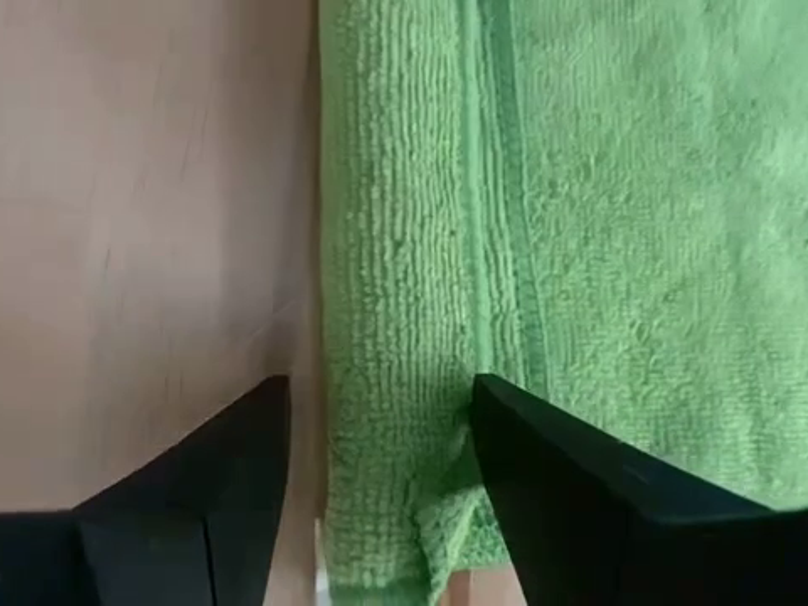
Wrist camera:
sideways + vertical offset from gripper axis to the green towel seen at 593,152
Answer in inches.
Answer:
2.1 inches to the right; 1.7 inches up.
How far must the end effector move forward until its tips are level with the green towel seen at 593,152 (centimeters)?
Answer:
4.3 centimeters.
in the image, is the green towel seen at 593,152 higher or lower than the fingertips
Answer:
Higher.
